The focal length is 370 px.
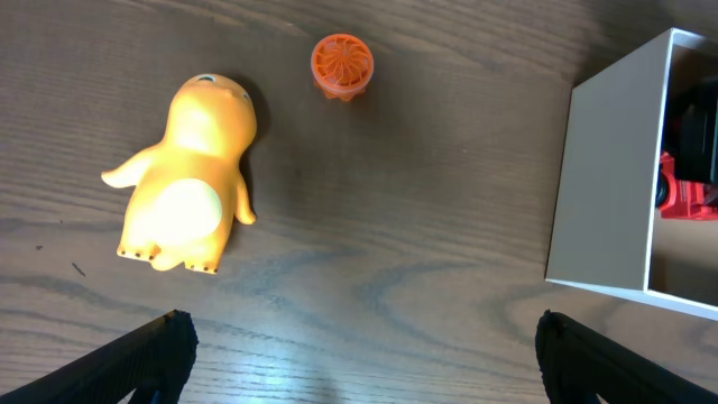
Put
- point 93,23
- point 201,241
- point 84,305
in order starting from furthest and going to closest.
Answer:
point 93,23, point 84,305, point 201,241

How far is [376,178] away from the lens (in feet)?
1.029

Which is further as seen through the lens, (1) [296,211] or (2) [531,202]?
(2) [531,202]

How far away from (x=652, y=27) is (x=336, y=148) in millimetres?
354

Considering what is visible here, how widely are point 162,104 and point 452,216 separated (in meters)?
0.261

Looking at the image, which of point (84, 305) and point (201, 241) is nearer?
point (201, 241)

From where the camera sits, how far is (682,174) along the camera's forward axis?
24.3cm

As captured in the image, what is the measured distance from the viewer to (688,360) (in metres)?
0.329

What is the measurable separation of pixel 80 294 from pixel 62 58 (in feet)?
0.623

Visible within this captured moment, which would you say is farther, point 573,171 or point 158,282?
point 573,171

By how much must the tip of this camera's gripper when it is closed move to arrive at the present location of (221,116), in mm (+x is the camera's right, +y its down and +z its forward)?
(-93, -92, 148)

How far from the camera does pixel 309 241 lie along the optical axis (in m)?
0.299

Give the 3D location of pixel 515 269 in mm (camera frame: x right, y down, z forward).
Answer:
(135, 59, 320)

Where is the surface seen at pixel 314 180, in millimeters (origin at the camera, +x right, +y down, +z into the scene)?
(-40, -19, 306)

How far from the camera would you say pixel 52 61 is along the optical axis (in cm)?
29.2

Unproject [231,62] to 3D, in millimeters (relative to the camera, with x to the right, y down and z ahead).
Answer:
(-112, -121, 311)

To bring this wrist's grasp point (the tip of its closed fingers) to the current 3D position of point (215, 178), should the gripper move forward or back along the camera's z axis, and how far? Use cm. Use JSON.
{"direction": "forward", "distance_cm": 14.8}

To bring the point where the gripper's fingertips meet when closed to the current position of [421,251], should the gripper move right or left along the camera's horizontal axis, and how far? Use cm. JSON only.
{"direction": "right", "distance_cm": 5.1}

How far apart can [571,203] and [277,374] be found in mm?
279

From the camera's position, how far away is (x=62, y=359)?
0.265 metres

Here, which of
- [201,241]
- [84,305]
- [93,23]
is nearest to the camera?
[201,241]

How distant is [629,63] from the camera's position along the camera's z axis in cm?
27.3

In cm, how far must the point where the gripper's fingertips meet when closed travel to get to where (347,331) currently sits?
21.1

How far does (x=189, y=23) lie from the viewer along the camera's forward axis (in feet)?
1.019

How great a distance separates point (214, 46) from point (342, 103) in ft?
0.393

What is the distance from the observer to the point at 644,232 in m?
0.225

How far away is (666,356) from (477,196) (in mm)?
227
